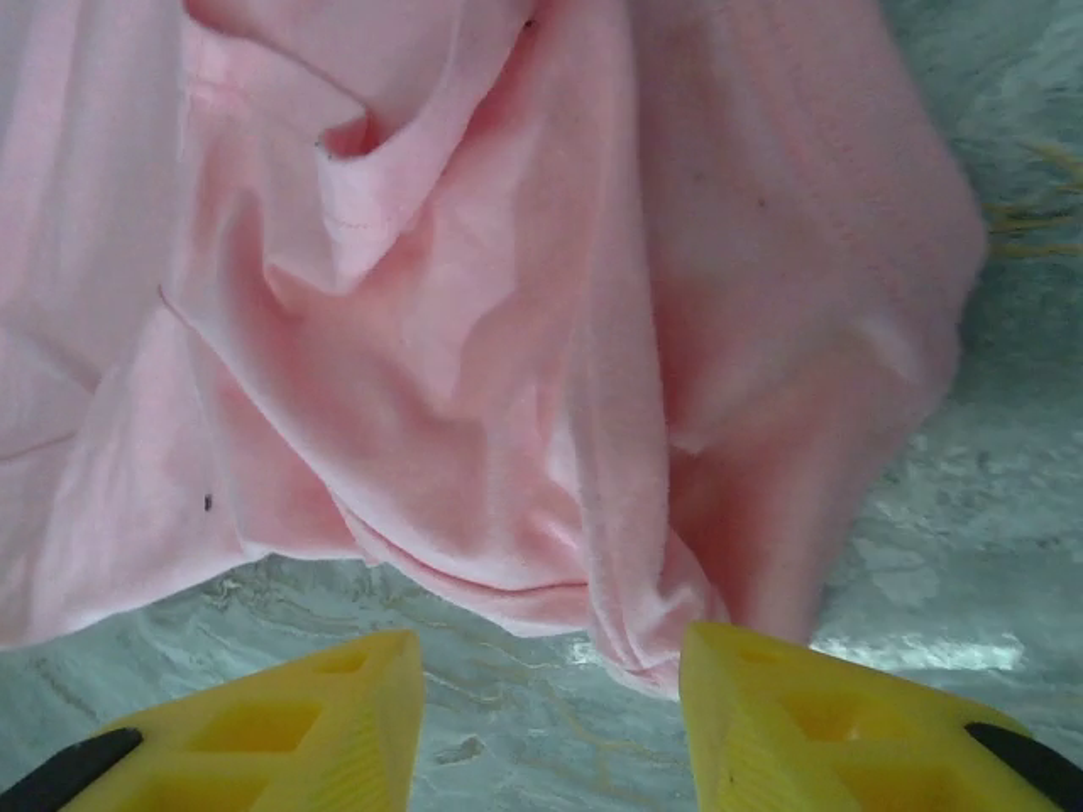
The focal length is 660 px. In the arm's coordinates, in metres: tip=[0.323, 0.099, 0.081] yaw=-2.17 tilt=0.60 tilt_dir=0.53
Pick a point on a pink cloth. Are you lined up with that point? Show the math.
Pink cloth: at (550, 308)
Spot straight below the gripper: (641, 571)
Gap right in the picture ≈ -0.027 m
Gap up in the picture ≈ 0.046 m
Picture right, in the arm's axes = (cos(yaw), sin(yaw)) = (cos(-2.17), sin(-2.17)) = (-0.564, -0.826)
Picture up, in the arm's axes = (-sin(yaw), cos(yaw)) = (0.826, -0.564)
Move = gap right * picture right + gap up * picture up = -0.027 * (-0.564, -0.826) + 0.046 * (0.826, -0.564) = (0.053, -0.004) m
Target = tip + move = (0.323, 0.099) + (0.053, -0.004) = (0.376, 0.095) m
Length of the move = sqrt(0.053^2 + (-0.004)^2) = 0.053 m
Lined up (within 0.02 m)? 0.053 >= 0.02, so no
